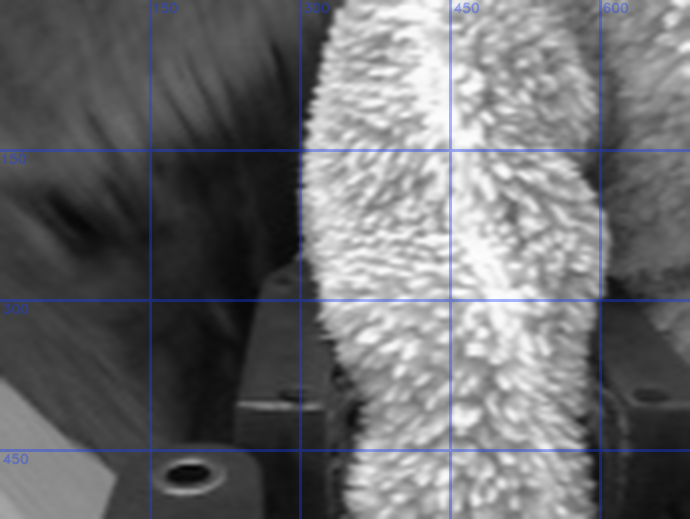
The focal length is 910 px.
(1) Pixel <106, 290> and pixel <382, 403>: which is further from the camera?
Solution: pixel <106, 290>
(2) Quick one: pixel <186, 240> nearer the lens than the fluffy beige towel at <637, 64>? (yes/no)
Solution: no
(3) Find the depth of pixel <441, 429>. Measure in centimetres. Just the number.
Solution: 7.4
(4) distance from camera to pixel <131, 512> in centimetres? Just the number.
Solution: 6.5
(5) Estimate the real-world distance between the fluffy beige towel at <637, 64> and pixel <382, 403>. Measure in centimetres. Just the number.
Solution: 3.8
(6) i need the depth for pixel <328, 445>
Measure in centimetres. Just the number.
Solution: 7.4
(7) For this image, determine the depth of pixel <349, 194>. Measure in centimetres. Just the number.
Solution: 8.4
